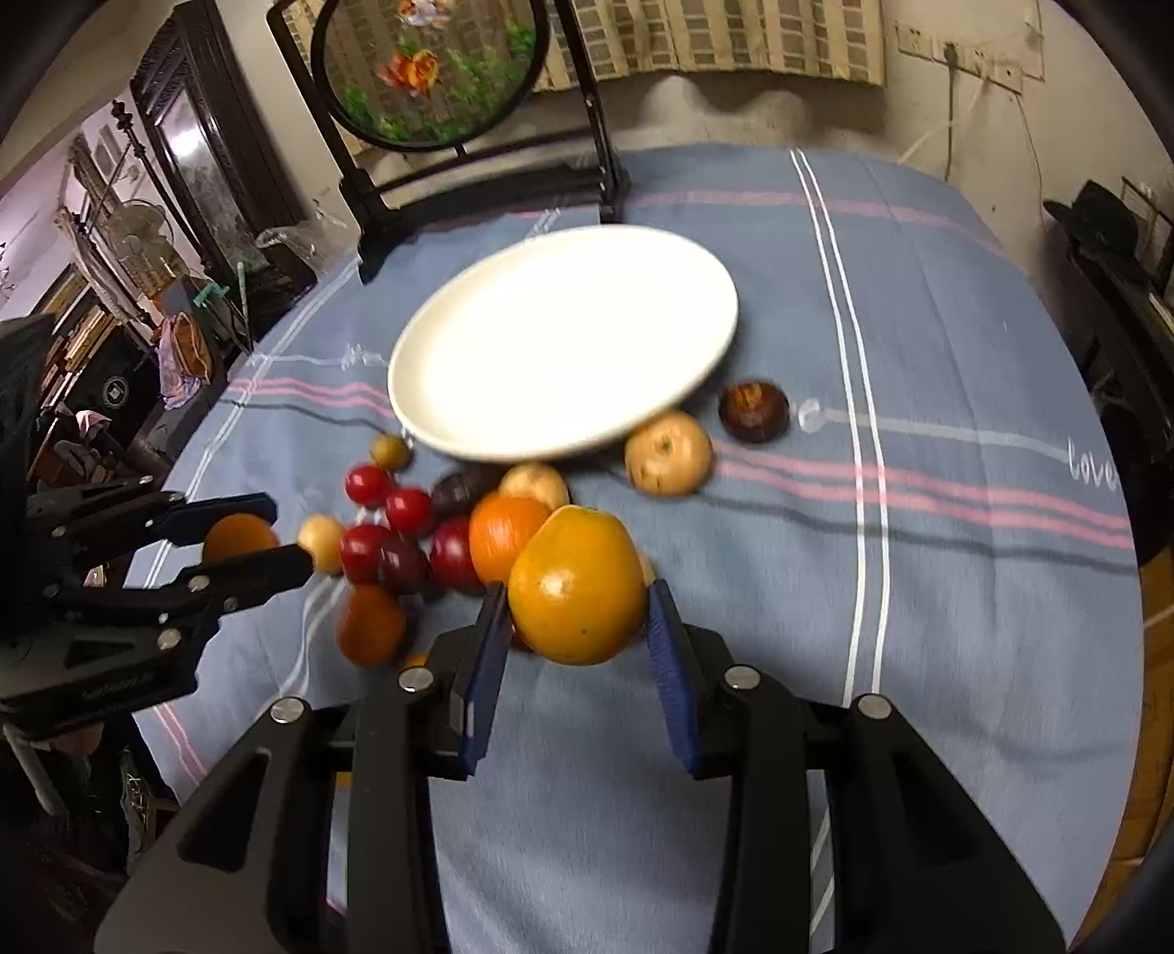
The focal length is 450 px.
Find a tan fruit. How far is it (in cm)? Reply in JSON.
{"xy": [668, 454], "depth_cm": 22.6}
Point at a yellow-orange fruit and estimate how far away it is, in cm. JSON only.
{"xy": [577, 594], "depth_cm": 10.6}
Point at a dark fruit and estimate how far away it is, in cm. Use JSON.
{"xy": [753, 410], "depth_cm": 23.4}
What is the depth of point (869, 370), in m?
0.240
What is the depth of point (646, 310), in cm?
31.7
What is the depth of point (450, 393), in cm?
31.8
